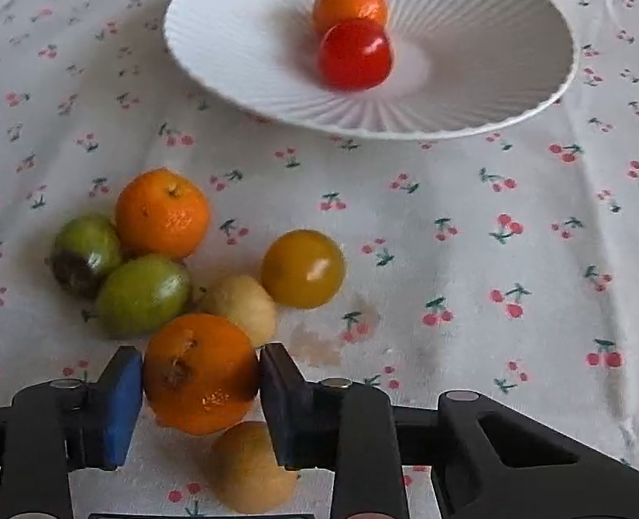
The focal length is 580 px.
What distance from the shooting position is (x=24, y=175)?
255 millimetres

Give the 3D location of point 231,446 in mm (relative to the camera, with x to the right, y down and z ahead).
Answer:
(-24, 55, 162)

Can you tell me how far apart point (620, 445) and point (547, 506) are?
5.64 inches

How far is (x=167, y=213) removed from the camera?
21.0cm

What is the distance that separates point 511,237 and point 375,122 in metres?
0.07

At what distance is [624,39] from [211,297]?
1.048 feet

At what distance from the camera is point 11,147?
0.890 feet

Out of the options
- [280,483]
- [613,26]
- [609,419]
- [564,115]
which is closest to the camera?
[280,483]

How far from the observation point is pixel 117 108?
0.28 m

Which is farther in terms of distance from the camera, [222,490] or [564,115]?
[564,115]

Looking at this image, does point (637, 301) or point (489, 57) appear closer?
point (637, 301)

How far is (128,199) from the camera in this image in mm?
212

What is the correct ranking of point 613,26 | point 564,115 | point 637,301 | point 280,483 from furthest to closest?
point 613,26, point 564,115, point 637,301, point 280,483

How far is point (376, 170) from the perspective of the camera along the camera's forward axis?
259 millimetres

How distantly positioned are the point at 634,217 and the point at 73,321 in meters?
0.25

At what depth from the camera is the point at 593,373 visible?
0.20 m

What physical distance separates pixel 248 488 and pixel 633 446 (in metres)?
0.13

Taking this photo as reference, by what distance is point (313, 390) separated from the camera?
10.6cm

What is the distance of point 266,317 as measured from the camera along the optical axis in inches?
7.59

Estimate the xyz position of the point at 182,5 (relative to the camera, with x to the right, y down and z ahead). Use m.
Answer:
(-0.070, -0.136, 0.282)

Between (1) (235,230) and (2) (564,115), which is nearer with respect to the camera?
(1) (235,230)

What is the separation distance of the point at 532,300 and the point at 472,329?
0.100 feet

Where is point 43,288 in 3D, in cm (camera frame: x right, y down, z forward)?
(-10.9, 1.3, 21.2)
